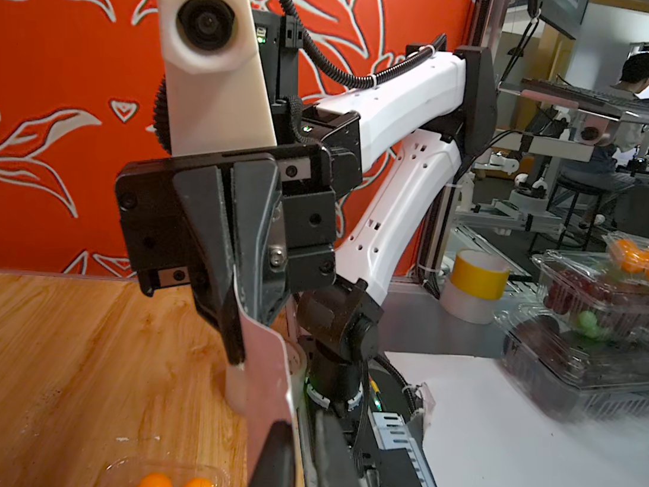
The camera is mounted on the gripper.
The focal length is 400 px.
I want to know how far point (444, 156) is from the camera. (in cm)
It's roughly 45.9 cm from the lens.

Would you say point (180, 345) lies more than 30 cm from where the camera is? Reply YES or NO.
YES

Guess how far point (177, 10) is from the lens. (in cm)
Close to 15.0 cm.

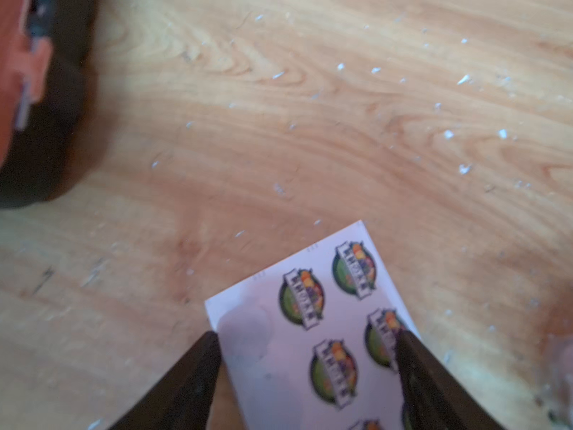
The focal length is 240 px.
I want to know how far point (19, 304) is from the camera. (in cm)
It's roughly 10.9 cm from the lens.

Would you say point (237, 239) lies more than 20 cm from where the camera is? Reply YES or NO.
NO

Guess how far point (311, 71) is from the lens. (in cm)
Close to 12.2 cm.

